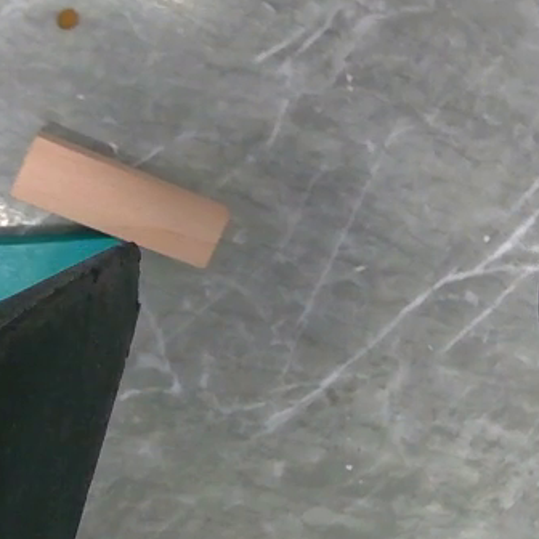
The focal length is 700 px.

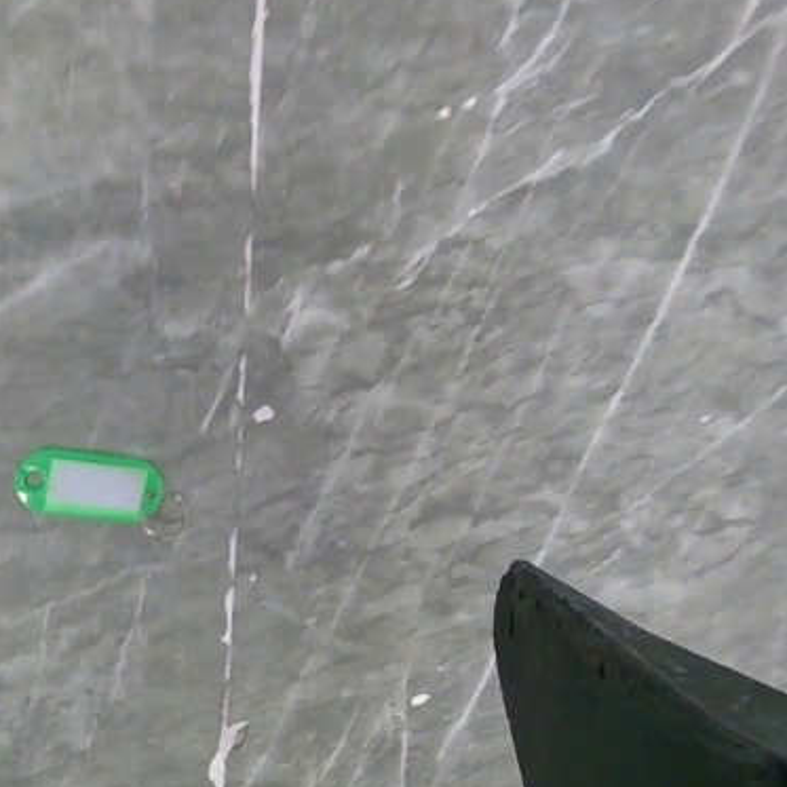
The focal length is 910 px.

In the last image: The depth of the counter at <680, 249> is 36.5 cm.
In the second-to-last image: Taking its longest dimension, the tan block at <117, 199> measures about 7.5 cm.
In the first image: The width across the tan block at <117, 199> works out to 2.6 cm.
